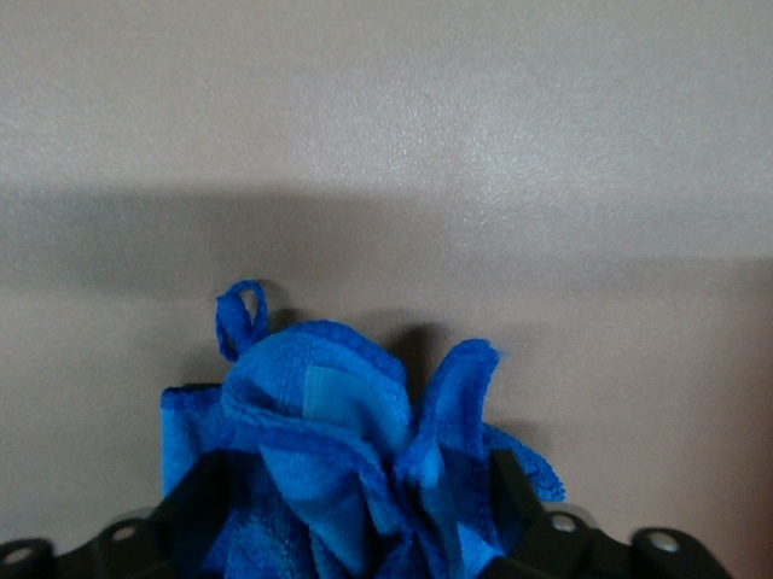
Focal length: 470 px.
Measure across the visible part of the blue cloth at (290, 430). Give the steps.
Physical span ≈ 10.1 cm
Edges: (162, 430), (497, 430)
Span in pixels = 497 - 162 = 335 px
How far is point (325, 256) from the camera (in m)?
0.136
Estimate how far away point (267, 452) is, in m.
0.120
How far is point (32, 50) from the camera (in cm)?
12.0
